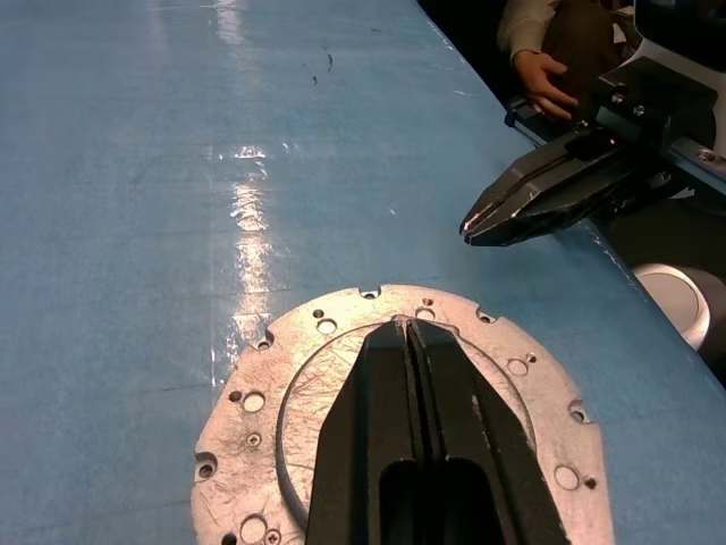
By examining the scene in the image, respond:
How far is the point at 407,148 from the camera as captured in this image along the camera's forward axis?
26.6cm

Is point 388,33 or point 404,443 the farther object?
point 388,33

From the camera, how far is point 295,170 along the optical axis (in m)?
0.238

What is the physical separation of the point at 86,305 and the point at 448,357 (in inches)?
5.94

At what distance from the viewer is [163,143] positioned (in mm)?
242

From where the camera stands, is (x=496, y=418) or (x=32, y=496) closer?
(x=496, y=418)

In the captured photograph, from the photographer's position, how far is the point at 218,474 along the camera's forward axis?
0.304 feet

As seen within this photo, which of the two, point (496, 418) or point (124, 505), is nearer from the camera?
point (496, 418)

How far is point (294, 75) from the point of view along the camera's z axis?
30.9 centimetres

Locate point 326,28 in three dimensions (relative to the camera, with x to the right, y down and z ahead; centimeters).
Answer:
(-3.1, -20.4, 36.3)

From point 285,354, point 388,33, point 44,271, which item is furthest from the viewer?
point 388,33

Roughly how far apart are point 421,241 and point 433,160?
0.070 meters

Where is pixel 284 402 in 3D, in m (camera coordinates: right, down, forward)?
(-0.017, 0.027, 0.096)

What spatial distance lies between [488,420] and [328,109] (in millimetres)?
255

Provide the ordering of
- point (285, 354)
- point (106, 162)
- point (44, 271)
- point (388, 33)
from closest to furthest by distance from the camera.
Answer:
point (285, 354) → point (44, 271) → point (106, 162) → point (388, 33)

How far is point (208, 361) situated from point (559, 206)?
0.141 metres

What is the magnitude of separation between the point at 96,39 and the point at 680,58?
1.103ft

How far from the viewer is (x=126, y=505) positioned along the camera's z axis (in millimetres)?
128

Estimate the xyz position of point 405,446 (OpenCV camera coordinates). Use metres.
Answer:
(0.006, 0.024, 0.063)

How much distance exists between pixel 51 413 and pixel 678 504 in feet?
0.683

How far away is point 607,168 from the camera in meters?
0.170

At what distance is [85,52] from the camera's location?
285mm

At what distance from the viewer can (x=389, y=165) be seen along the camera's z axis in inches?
9.90
